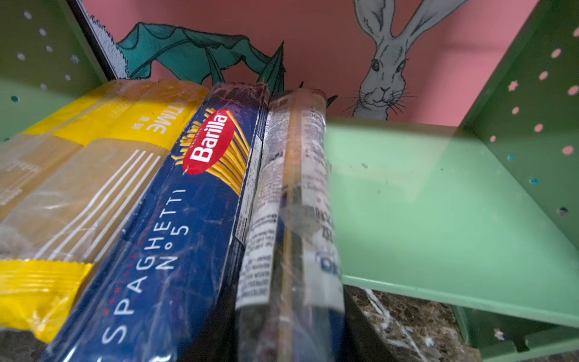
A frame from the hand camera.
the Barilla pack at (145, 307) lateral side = left
